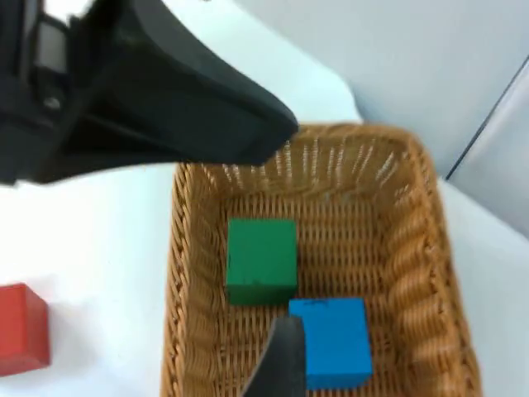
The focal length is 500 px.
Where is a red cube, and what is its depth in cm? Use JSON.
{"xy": [21, 327], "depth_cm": 33.7}
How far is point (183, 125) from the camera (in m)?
0.133
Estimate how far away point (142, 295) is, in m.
0.401
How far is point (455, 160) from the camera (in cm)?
47.5
